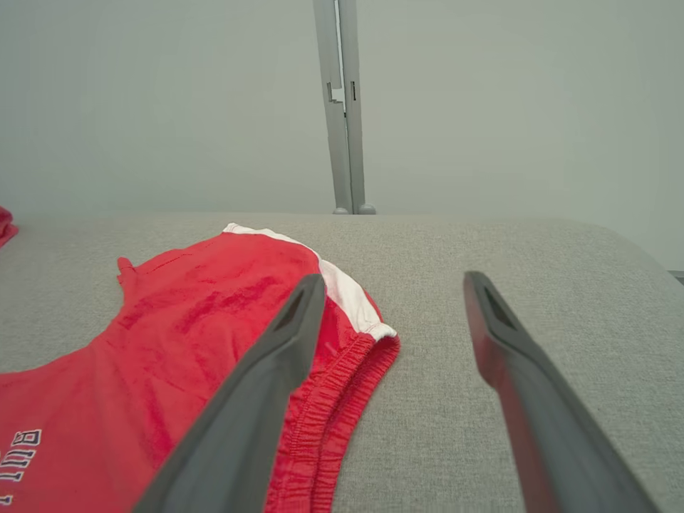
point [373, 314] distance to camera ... 27 cm
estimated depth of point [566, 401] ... 6 cm
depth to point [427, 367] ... 25 cm
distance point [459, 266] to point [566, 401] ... 29 cm
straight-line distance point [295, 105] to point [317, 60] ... 9 cm
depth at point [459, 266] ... 35 cm
